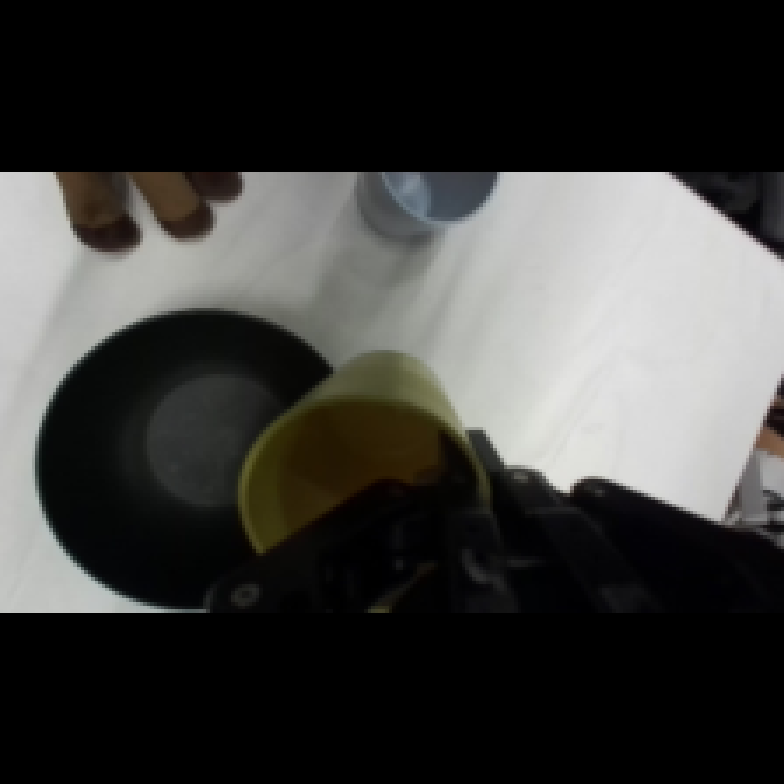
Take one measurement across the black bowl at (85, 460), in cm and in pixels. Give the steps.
True size ~ 16.4 cm
Edge pixels: (105, 583), (220, 312)
Size in pixels = sqrt((220 - 105)**2 + (583 - 312)**2) = 294 px
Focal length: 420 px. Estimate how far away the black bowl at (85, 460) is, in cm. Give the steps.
Distance = focal length * true size / size in pixels = 420 * 16.4 / 294 = 23.4 cm
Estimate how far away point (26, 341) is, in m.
0.26
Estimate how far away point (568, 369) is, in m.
0.39
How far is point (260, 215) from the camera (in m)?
0.29
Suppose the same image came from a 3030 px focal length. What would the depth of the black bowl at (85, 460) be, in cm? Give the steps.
Distance = focal length * true size / size in pixels = 3030 * 16.4 / 294 = 169.0 cm
